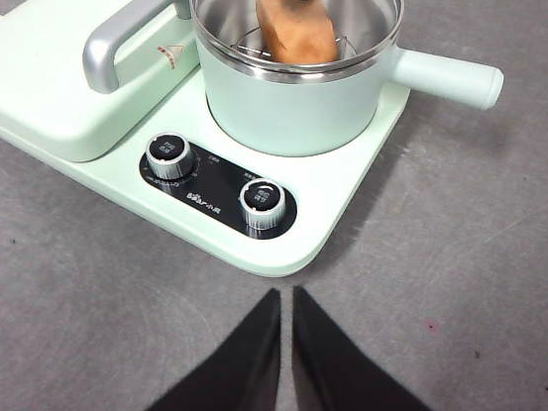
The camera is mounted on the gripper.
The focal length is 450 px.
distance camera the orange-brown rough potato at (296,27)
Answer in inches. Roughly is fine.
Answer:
13 inches
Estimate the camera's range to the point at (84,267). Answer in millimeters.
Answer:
371 millimeters
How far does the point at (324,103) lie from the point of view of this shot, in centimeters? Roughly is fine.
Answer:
31 centimeters
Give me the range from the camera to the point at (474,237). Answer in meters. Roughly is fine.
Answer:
0.39 meters
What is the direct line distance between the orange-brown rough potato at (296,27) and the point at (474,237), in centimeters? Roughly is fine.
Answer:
23 centimeters
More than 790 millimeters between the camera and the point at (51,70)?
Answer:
No
